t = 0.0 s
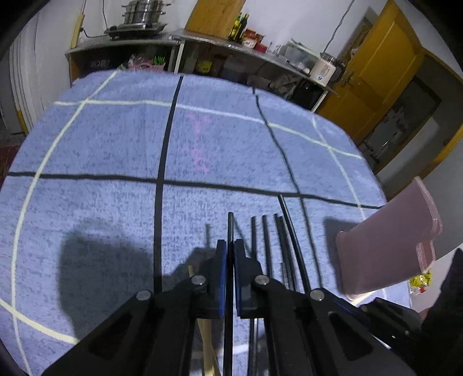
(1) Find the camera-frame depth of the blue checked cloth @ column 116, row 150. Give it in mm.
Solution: 166 mm.
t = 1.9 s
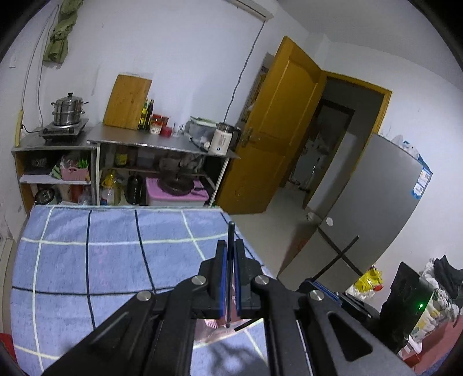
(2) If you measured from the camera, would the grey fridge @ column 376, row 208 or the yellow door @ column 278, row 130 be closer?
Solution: The grey fridge.
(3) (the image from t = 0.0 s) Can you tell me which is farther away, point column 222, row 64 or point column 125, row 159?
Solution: Point column 222, row 64.
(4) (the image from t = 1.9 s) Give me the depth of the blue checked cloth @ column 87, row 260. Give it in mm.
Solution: 319 mm.
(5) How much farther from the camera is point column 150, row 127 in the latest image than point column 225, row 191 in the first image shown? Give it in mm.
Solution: 1084 mm.
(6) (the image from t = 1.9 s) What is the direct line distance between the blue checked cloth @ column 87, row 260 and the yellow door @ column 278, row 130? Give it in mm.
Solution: 1756 mm.
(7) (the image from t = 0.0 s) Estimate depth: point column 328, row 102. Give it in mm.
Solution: 1110 mm.
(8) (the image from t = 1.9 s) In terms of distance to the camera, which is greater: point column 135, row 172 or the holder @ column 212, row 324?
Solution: Point column 135, row 172.
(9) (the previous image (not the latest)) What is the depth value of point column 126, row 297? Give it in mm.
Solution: 104 mm.
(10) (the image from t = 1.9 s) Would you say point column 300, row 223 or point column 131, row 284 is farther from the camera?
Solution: Point column 300, row 223.
